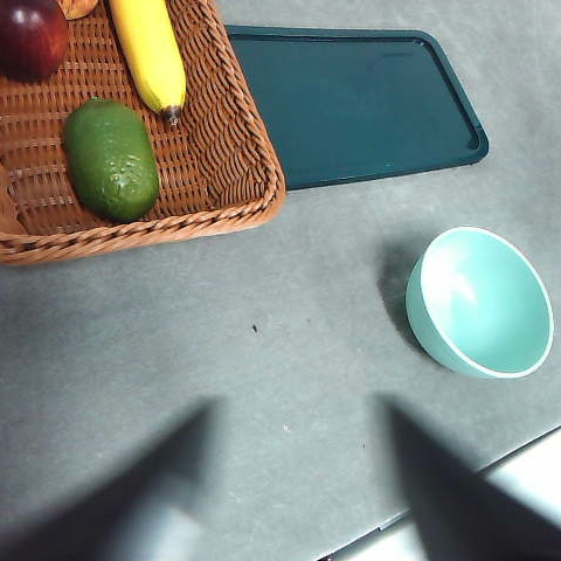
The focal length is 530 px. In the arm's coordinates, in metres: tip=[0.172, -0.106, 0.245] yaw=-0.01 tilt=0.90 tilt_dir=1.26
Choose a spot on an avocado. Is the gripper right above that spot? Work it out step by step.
Avocado: pixel (112, 159)
Going straight down, the gripper lands at: (166, 505)
Error right in the picture ≈ -0.062 m
Error up in the picture ≈ 0.181 m
Picture right, in the arm's axes = (cos(yaw), sin(yaw)) = (cos(-0.01), sin(-0.01)) = (1.000, -0.010)
Picture up, in the arm's axes = (-sin(yaw), cos(yaw)) = (0.010, 1.000)
Move = error right × picture right + error up × picture up = -0.062 × (1.000, -0.010) + 0.181 × (0.010, 1.000) = (-0.060, 0.182) m
New position = tip + move = (0.172, -0.106) + (-0.060, 0.182) = (0.112, 0.076) m
Distance to move = √((-0.060)² + 0.182²) = 0.192 m
Lined up (within 0.02 m)? 0.192 ≥ 0.02, so no
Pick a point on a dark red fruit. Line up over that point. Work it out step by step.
Dark red fruit: pixel (16, 33)
Going straight down, the gripper lands at: (166, 505)
Error right in the picture ≈ -0.131 m
Error up in the picture ≈ 0.258 m
Picture right, in the arm's axes = (cos(yaw), sin(yaw)) = (cos(-0.01), sin(-0.01)) = (1.000, -0.010)
Picture up, in the arm's axes = (-sin(yaw), cos(yaw)) = (0.010, 1.000)
Move = error right × picture right + error up × picture up = -0.131 × (1.000, -0.010) + 0.258 × (0.010, 1.000) = (-0.128, 0.259) m
New position = tip + move = (0.172, -0.106) + (-0.128, 0.259) = (0.044, 0.153) m
Distance to move = √((-0.128)² + 0.259²) = 0.289 m
Already lined up (within 0.02 m)? 0.289 ≥ 0.02, so no
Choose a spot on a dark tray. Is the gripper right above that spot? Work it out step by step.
Dark tray: pixel (355, 104)
Going straight down, the gripper lands at: (166, 505)
Error right in the picture ≈ 0.133 m
Error up in the picture ≈ 0.352 m
Picture right, in the arm's axes = (cos(yaw), sin(yaw)) = (cos(-0.01), sin(-0.01)) = (1.000, -0.010)
Picture up, in the arm's axes = (-sin(yaw), cos(yaw)) = (0.010, 1.000)
Move = error right × picture right + error up × picture up = 0.133 × (1.000, -0.010) + 0.352 × (0.010, 1.000) = (0.137, 0.351) m
New position = tip + move = (0.172, -0.106) + (0.137, 0.351) = (0.309, 0.245) m
Distance to move = √(0.137² + 0.351²) = 0.377 m
Lined up (within 0.02 m)? 0.377 ≥ 0.02, so no
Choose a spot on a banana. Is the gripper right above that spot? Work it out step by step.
Banana: pixel (149, 49)
Going straight down, the gripper lands at: (166, 505)
Error right in the picture ≈ -0.054 m
Error up in the picture ≈ 0.288 m
Picture right, in the arm's axes = (cos(yaw), sin(yaw)) = (cos(-0.01), sin(-0.01)) = (1.000, -0.010)
Picture up, in the arm's axes = (-sin(yaw), cos(yaw)) = (0.010, 1.000)
Move = error right × picture right + error up × picture up = -0.054 × (1.000, -0.010) + 0.288 × (0.010, 1.000) = (-0.051, 0.289) m
New position = tip + move = (0.172, -0.106) + (-0.051, 0.289) = (0.121, 0.183) m
Distance to move = √((-0.051)² + 0.289²) = 0.293 m
Lined up (within 0.02 m)? 0.293 ≥ 0.02, so no
